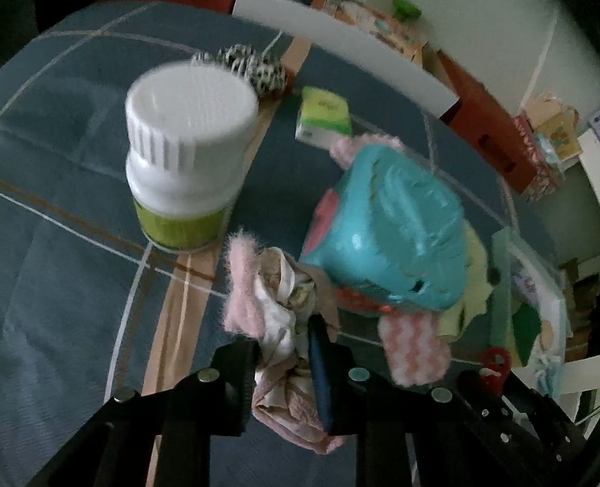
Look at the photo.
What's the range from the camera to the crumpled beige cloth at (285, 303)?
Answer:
I'd estimate 10.8 cm.
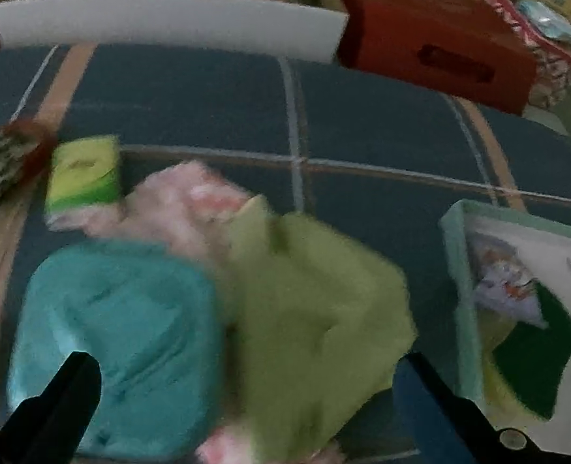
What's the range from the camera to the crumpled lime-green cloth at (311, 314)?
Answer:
I'd estimate 20.0 cm.
